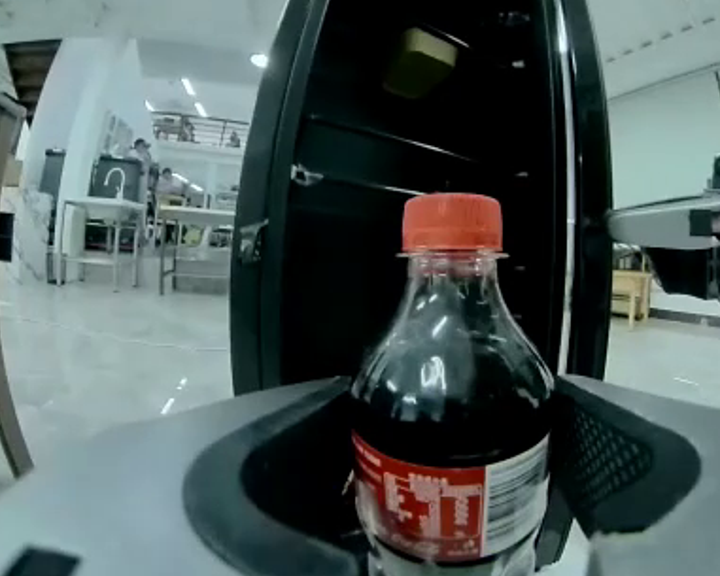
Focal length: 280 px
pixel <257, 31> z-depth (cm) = 264.4
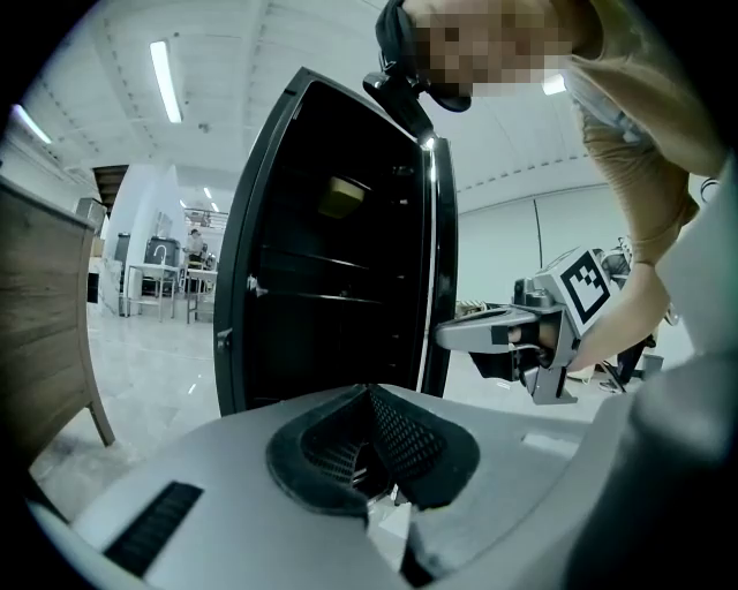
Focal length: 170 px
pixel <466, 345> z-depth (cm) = 15.2
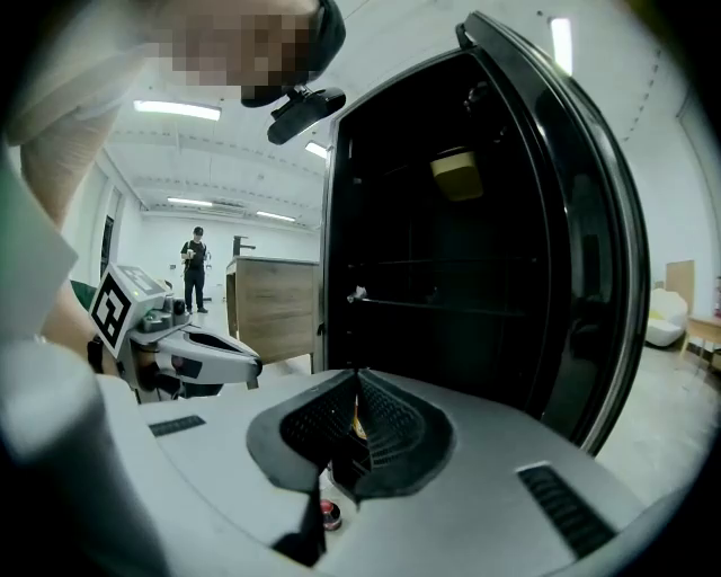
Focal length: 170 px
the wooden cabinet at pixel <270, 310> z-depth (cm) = 80.1
